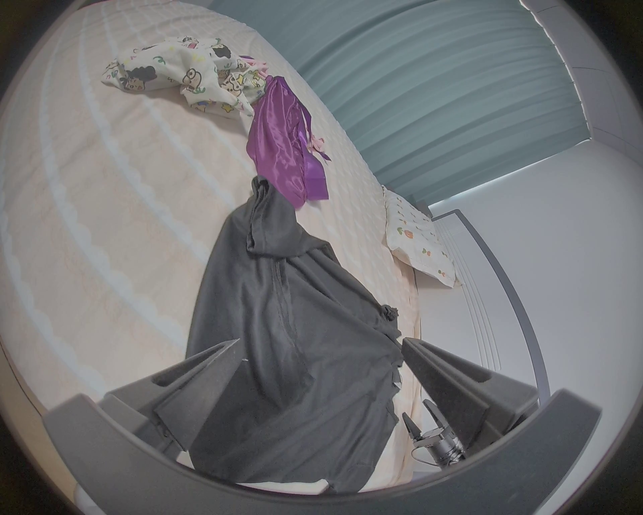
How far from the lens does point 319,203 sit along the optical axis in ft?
1.231

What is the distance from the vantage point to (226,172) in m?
0.211

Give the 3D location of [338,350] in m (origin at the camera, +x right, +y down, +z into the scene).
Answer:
(0.029, 0.150, 0.261)

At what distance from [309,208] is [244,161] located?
0.149 m

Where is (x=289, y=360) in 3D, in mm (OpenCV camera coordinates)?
(-38, 125, 191)

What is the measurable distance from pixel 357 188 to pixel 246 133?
0.476 m

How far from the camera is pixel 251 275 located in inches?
7.46

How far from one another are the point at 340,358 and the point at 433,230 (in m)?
1.010

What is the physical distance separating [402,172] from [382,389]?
157.8cm

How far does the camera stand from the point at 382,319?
0.402m

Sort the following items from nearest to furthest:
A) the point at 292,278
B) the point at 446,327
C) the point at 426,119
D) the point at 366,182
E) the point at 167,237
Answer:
the point at 167,237 → the point at 292,278 → the point at 446,327 → the point at 366,182 → the point at 426,119

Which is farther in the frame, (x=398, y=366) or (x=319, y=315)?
(x=398, y=366)

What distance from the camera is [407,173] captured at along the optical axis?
1336mm

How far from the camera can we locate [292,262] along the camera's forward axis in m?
0.242

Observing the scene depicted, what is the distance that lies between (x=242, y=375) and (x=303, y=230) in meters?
0.215

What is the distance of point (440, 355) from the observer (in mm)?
64

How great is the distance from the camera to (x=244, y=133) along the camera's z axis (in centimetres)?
26.0

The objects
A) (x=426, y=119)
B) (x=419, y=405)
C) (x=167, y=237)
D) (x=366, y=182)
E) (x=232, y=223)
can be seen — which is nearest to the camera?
(x=167, y=237)

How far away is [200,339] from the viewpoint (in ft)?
0.418

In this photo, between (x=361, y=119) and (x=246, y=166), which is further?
(x=361, y=119)

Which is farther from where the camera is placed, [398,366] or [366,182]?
[366,182]

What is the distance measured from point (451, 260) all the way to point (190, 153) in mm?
1039

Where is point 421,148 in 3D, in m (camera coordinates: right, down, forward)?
(0.823, -0.897, 1.155)
